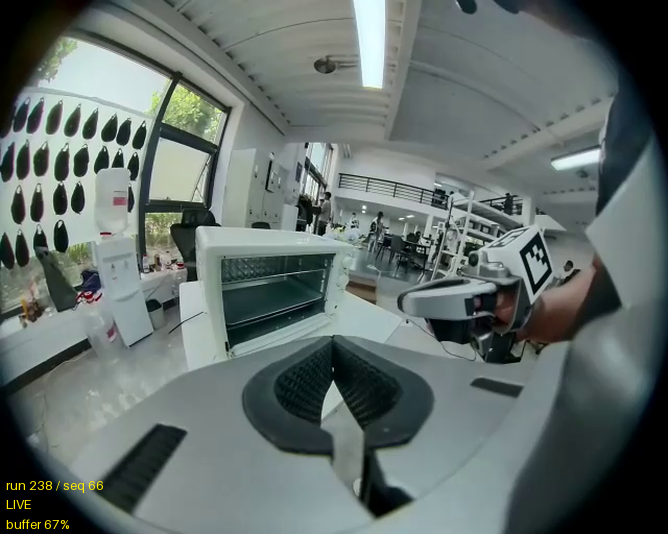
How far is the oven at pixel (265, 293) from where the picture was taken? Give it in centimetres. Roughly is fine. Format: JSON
{"answer_cm": 48}

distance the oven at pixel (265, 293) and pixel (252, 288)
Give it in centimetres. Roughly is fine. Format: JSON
{"answer_cm": 6}

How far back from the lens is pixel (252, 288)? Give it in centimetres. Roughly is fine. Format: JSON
{"answer_cm": 50}

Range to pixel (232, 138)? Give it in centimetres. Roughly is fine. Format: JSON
{"answer_cm": 155}

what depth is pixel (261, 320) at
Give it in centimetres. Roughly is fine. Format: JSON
{"answer_cm": 40}

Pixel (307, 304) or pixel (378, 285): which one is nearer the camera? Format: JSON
{"answer": "pixel (307, 304)"}

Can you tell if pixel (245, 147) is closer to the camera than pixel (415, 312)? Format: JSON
{"answer": false}

